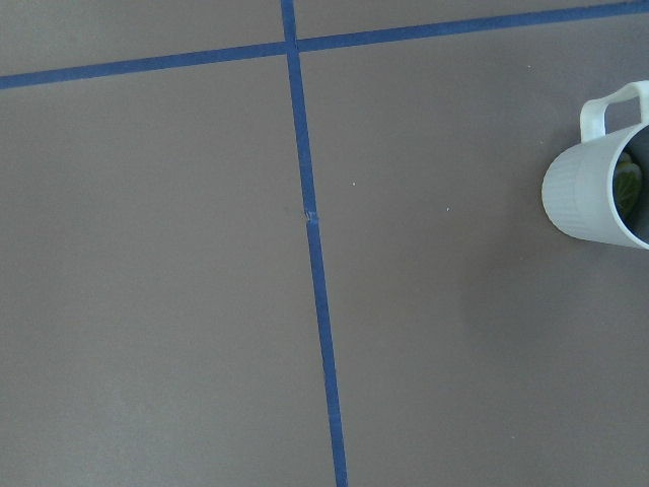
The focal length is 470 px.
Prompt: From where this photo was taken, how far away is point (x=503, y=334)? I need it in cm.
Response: 38 centimeters.

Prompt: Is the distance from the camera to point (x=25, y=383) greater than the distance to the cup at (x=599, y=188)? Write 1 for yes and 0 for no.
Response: 1

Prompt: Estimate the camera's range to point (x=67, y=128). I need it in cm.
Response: 38 centimeters.

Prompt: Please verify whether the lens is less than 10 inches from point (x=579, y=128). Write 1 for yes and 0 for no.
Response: 0

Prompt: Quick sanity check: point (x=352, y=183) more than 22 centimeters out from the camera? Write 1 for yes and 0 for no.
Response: 1

